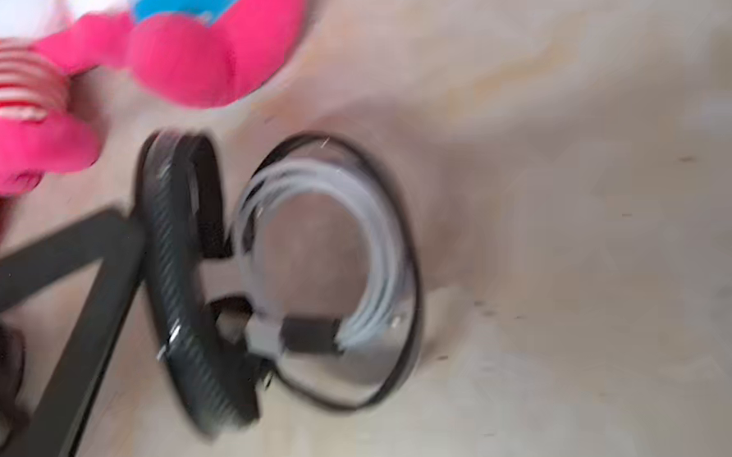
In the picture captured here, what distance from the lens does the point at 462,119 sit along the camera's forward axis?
249 mm

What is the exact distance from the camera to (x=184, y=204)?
16.4 cm

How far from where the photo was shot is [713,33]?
0.718 feet

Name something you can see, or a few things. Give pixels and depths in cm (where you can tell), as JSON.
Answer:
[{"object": "table", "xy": [661, 345], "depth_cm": 20.0}, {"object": "open case", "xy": [395, 369]}]

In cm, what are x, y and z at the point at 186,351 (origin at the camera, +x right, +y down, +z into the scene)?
(-5.3, 3.4, 15.6)

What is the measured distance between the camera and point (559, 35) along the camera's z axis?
0.241 meters

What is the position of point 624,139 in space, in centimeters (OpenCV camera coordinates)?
(8.4, -2.8, 22.1)

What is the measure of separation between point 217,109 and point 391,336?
0.548ft

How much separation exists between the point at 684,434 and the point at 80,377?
0.176 m

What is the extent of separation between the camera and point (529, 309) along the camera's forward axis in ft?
0.715

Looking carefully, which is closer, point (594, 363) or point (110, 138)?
point (594, 363)

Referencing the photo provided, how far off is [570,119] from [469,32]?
0.058 m

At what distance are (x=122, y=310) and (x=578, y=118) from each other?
174 mm

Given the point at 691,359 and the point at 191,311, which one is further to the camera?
the point at 691,359

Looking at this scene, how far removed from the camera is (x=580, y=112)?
23.0 cm

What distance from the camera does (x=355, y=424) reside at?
23.3cm

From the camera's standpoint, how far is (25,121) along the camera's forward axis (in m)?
0.329

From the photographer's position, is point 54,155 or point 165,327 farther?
point 54,155
